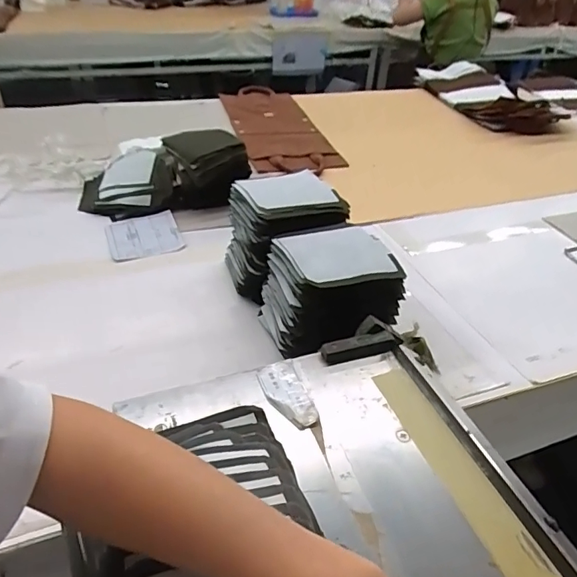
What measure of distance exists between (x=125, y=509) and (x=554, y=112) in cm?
144.7

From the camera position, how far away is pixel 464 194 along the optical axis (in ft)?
4.181

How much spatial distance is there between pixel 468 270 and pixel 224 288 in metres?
0.512

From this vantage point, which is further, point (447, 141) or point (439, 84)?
point (439, 84)

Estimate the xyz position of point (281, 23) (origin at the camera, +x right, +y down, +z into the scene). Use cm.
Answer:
(-3.0, -113.9, 204.3)

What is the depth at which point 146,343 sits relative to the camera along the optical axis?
0.727 metres

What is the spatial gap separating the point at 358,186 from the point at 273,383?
881mm

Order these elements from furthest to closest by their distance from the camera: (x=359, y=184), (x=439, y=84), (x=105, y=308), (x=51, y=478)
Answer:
(x=439, y=84) > (x=359, y=184) > (x=105, y=308) > (x=51, y=478)

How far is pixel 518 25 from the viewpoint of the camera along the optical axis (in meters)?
2.336

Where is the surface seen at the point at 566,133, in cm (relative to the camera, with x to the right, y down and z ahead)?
(76.5, -42.7, 130.7)

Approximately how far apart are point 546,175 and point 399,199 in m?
0.381

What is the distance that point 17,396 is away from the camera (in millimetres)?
258

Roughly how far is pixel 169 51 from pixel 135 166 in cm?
124.2

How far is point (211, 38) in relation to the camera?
1.954 metres

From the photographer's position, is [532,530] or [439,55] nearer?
[532,530]

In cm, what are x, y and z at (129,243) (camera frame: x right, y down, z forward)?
(-28.4, -8.0, 85.2)

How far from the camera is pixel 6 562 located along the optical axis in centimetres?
45.6

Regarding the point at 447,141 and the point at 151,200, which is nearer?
the point at 151,200

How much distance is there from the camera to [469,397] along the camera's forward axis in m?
0.617

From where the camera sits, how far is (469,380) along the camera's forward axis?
0.641 m

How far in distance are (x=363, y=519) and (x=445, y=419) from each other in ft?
0.426

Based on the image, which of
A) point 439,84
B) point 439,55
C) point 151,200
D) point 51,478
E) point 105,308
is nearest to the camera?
point 51,478

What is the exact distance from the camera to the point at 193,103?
1335 millimetres
